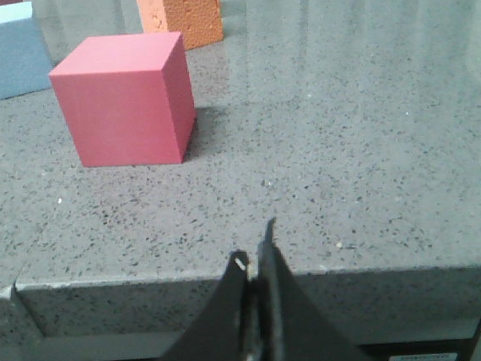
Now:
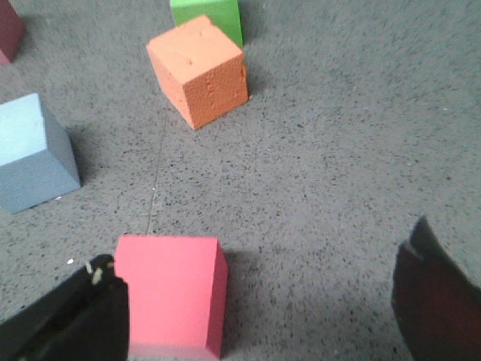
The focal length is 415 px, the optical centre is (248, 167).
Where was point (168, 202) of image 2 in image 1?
hidden
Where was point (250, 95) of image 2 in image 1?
[225, 36]
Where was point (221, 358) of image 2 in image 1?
[183, 161]
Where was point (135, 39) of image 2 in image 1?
[127, 22]
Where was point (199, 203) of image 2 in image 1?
hidden
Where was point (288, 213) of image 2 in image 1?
[257, 85]
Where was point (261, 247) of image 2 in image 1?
[230, 103]
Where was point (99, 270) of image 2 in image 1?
on the gripper
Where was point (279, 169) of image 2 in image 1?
[250, 66]
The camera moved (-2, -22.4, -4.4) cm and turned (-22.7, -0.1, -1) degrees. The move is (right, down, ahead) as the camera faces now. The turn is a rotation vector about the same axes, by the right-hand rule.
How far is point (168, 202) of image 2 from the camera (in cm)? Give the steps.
Same point in image 1: hidden, so can't triangulate
Depth by eye ~ 33.7 cm
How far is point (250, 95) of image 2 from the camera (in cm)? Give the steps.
Same point in image 1: (225, 36)
Lens distortion: small
Without the rotation = (225, 36) rotated by (22.7, 0.1, 1) degrees = (225, -184)
Disparity in y = -184 - 95 = -279 px
Pixels from centre = -184 - 167 = -351 px
Depth = (focal length * move down - pixels from centre * move ahead) / disparity = (415 * (-22.4) - (-351) * (-4.4)) / (-279) = (-9296 - 1544.4) / (-279) = -10840.4 / (-279) = 38.9 cm
